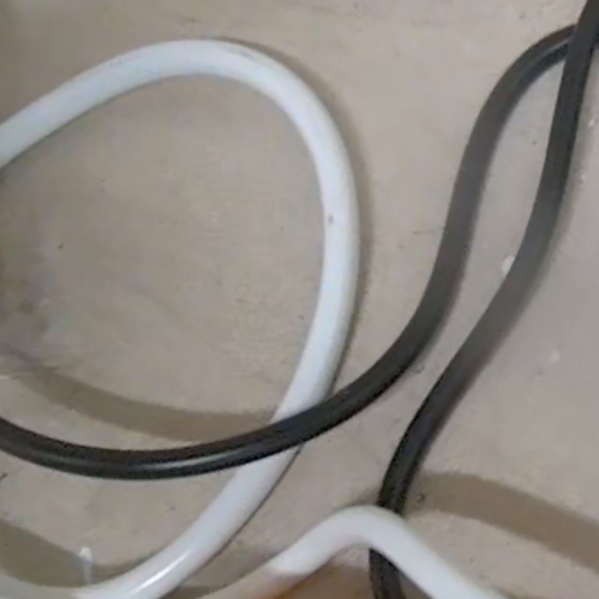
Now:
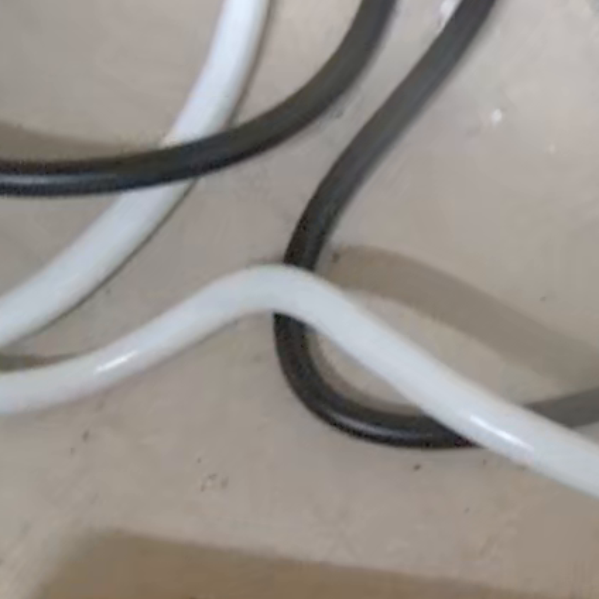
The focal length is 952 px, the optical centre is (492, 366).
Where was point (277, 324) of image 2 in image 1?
[371, 559]
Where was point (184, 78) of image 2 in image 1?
[292, 356]
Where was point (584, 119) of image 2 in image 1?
out of view
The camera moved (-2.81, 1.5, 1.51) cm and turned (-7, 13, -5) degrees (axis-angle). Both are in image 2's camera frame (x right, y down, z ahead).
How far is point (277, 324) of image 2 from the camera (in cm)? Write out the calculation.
Same point in image 1: (371, 559)
Lens distortion: small, but non-square pixels can throw off triangulation
Depth by eye ≈ 14.9 cm
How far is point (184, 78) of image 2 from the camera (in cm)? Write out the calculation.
Same point in image 1: (292, 356)
Lens distortion: small, but non-square pixels can throw off triangulation
Depth by eye ≈ 15.7 cm
